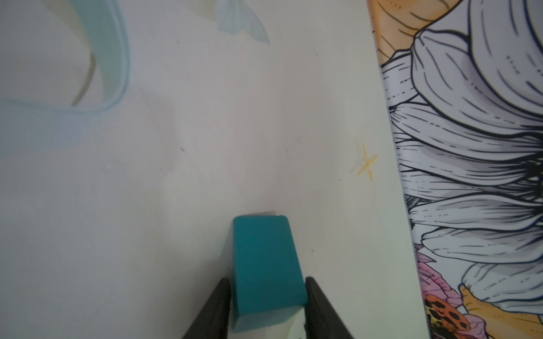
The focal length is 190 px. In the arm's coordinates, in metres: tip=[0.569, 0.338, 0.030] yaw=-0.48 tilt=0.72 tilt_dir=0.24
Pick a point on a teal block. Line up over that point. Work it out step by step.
Teal block: at (270, 293)
Going straight down, the gripper lands at: (267, 285)
Gap right in the image ≈ -0.010 m
Gap up in the image ≈ 0.008 m, after correcting for the viewing angle (in raw pixels, the point is below the landing spot)
Image right, in the arm's axes = (cos(yaw), sin(yaw)) = (cos(-0.48), sin(-0.48)) = (0.887, -0.462)
Image up, in the arm's axes = (-sin(yaw), cos(yaw)) = (0.462, 0.887)
Move = gap right * image right + gap up * image up = -0.010 * (0.887, -0.462) + 0.008 * (0.462, 0.887) = (-0.005, 0.012) m
Target = tip + move = (0.569, 0.338) + (-0.005, 0.012) = (0.564, 0.350) m
Length of the move = sqrt((-0.005)^2 + 0.012^2) = 0.013 m
Lined up before moving (within 0.02 m)? 0.013 < 0.02, so yes
